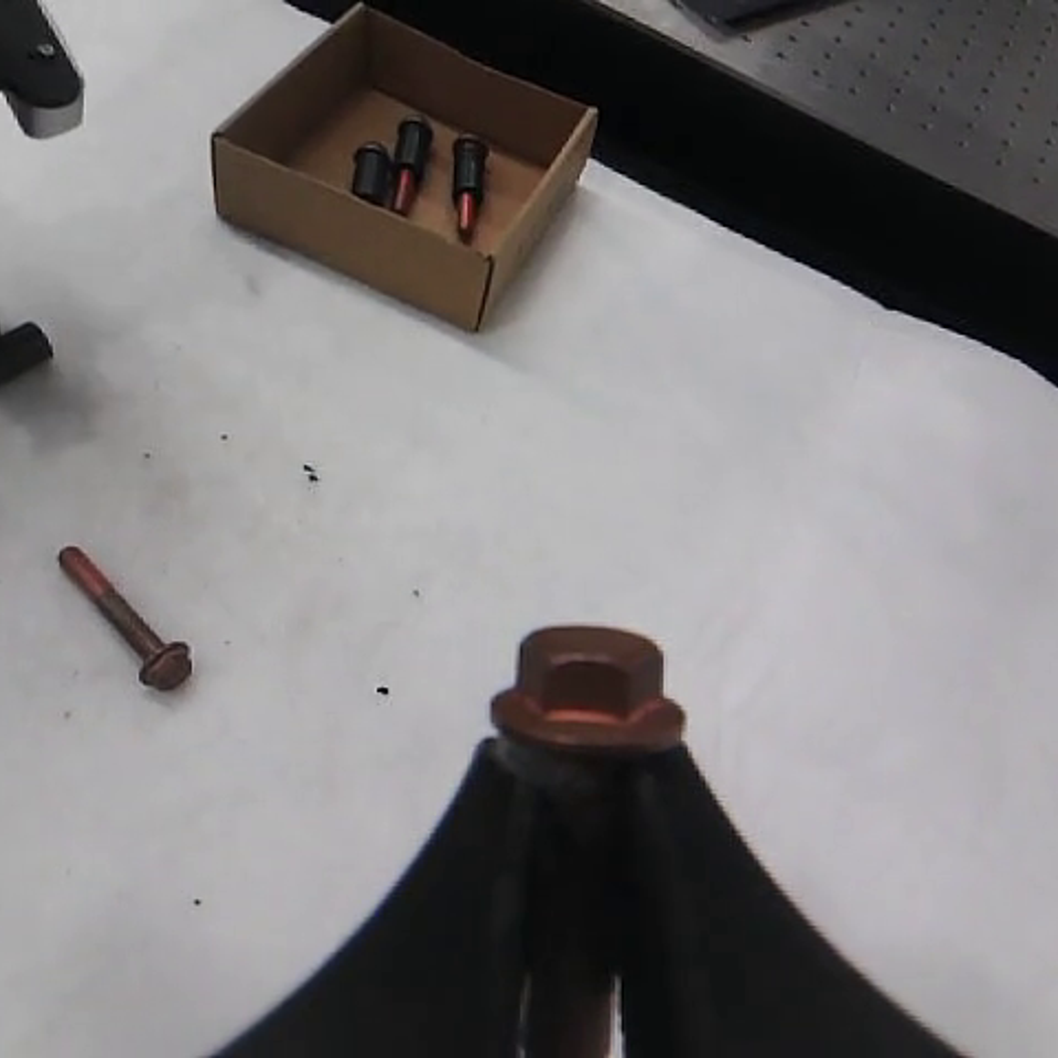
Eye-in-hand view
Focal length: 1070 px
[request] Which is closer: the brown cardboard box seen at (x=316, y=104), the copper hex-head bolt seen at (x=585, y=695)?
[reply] The copper hex-head bolt
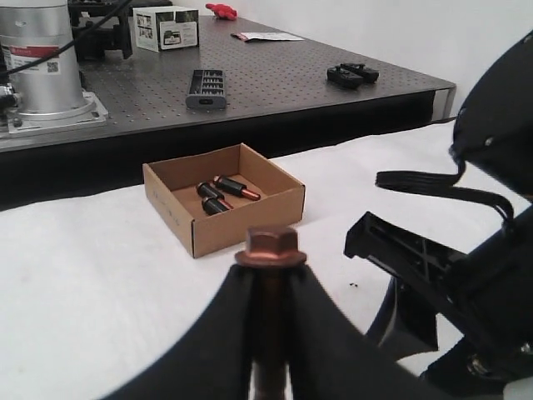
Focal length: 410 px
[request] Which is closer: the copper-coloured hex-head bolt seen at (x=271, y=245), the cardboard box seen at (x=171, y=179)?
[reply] The copper-coloured hex-head bolt
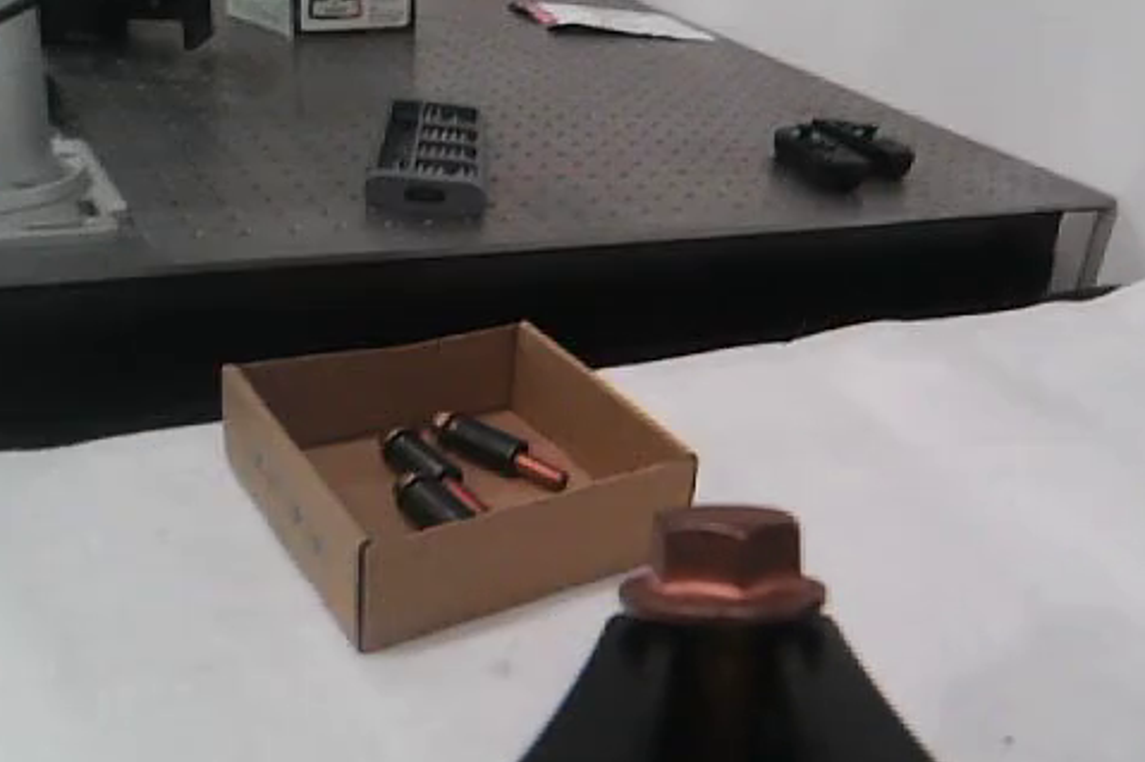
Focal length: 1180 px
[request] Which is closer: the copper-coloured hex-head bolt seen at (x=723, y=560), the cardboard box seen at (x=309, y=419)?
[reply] The copper-coloured hex-head bolt
